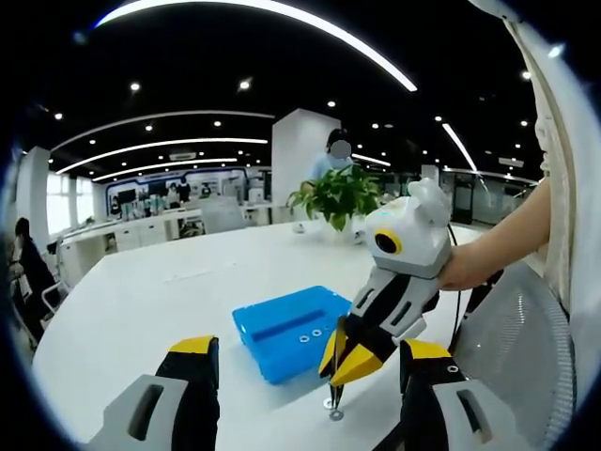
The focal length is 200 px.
Question: What depth would a depth sensor at the camera report for the surface at (430, 212)?
[A] 371 mm
[B] 230 mm
[C] 600 mm
[D] 142 mm
Answer: D

Question: what is distance between the washer @ (335, 414) and the container @ (282, 362)
[A] 88 mm
[B] 145 mm
[C] 53 mm
Answer: A

Question: Which of the container @ (282, 362) and the surface at (346, 246) is the camera farther from?
[A] the container @ (282, 362)
[B] the surface at (346, 246)
Answer: B

